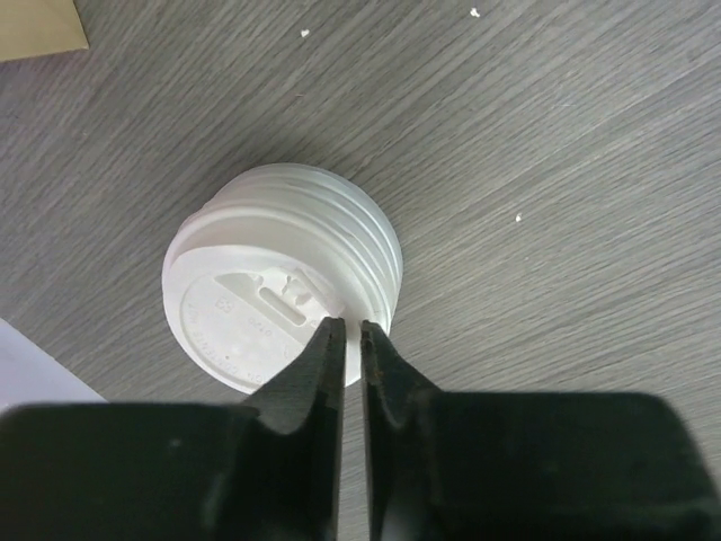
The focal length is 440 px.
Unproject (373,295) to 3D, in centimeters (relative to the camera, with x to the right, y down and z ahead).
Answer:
(0.4, 0.8, 14.9)

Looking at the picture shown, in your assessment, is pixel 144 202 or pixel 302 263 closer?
pixel 302 263

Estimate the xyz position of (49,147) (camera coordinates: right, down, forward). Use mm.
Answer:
(-135, -54, 189)

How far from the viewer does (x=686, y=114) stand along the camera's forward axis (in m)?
0.142

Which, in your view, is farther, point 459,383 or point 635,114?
point 459,383

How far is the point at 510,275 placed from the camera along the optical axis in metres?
0.184

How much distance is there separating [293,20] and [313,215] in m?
0.066

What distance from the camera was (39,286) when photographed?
0.236 m

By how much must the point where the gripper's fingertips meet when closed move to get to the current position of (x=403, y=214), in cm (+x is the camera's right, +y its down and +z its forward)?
(2.0, -4.1, 2.8)

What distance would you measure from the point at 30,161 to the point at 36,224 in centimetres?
3.4

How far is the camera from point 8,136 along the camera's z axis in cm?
19.0

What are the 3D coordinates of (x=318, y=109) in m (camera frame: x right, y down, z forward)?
(-0.016, -0.060, 0.161)

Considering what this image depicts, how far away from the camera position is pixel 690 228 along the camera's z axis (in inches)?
6.33

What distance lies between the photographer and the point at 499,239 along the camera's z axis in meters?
0.176

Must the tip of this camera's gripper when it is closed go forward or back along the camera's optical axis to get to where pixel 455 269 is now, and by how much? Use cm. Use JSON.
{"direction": "forward", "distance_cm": 3.7}

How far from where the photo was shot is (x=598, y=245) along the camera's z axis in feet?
0.558

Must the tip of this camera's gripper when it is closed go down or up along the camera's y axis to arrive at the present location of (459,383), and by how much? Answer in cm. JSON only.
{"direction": "down", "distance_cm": 3.7}

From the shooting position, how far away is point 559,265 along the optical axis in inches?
6.99

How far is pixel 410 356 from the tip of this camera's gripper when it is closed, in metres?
0.076

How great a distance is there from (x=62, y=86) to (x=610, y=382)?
26.7cm

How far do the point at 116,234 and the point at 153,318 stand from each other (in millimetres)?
50

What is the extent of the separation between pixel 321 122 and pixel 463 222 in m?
0.067

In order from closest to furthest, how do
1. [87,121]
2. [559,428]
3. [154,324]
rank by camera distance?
[559,428] → [87,121] → [154,324]

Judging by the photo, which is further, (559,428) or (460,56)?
(460,56)

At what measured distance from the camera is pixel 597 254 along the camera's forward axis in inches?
6.78

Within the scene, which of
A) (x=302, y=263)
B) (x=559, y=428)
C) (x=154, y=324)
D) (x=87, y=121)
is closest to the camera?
(x=559, y=428)

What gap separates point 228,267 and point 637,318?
0.543ft
